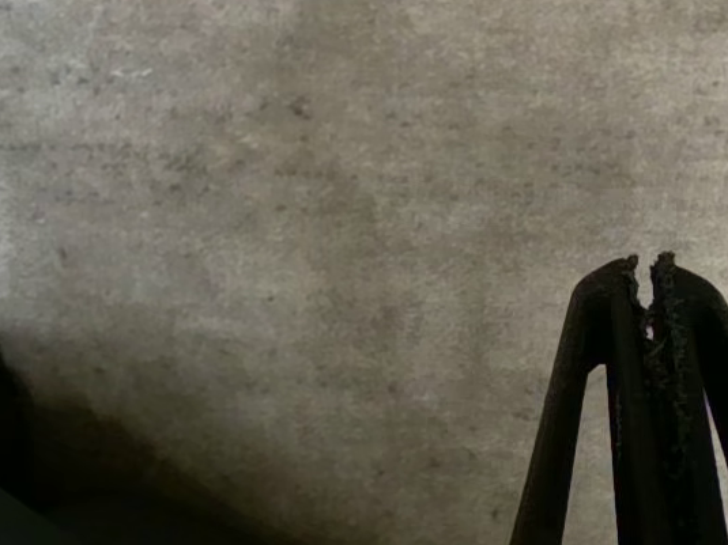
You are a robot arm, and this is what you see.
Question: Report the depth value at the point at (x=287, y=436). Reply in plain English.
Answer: The point at (x=287, y=436) sits about 19.8 inches away.

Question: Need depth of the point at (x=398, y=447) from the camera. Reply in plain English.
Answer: It's about 19.4 inches away.

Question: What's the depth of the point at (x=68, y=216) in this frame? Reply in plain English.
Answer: The point at (x=68, y=216) sits about 19.3 inches away.

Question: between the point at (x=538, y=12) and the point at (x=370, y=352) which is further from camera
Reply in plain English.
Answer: The point at (x=370, y=352) is further away.

